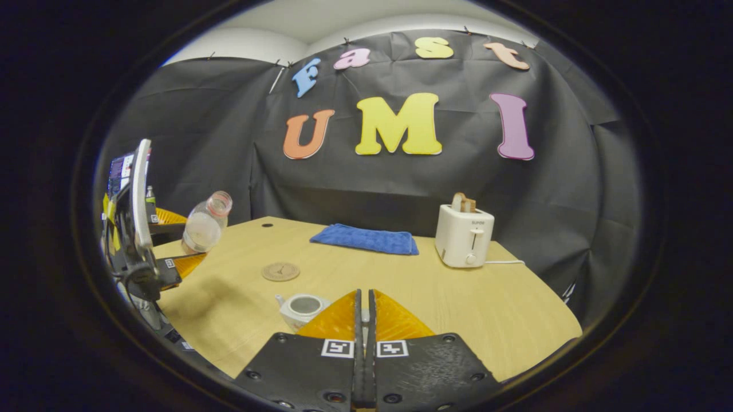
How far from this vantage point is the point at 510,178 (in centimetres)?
47.9

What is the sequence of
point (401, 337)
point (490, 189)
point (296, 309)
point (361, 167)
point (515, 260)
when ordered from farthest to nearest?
point (361, 167)
point (490, 189)
point (515, 260)
point (296, 309)
point (401, 337)

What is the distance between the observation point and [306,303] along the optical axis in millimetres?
212

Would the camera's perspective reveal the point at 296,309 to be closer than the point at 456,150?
Yes

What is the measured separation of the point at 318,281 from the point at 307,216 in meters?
0.56

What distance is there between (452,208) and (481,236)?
7.10 inches

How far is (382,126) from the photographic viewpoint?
67.4 centimetres

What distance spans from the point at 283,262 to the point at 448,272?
42.8 centimetres

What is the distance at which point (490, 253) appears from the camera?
495mm

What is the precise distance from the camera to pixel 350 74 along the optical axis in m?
0.70

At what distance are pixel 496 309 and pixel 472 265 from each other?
0.18 metres

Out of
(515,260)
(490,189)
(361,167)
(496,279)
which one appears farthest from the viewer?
(361,167)

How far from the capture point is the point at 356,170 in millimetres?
741

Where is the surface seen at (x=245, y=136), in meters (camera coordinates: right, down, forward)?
(-0.806, -0.554, 0.892)

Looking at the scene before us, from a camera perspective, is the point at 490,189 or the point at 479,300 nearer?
the point at 479,300

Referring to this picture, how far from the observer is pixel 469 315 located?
9.16 inches

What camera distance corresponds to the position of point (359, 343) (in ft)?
0.22

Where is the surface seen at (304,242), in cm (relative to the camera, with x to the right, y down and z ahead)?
(-22.0, 12.3, 59.0)

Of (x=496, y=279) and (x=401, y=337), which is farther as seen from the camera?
(x=496, y=279)

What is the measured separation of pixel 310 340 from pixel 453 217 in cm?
43.8

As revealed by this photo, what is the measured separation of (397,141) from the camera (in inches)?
25.91

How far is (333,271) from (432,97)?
2.527 feet

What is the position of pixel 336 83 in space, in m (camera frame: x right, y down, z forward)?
(-0.178, -0.790, 0.750)
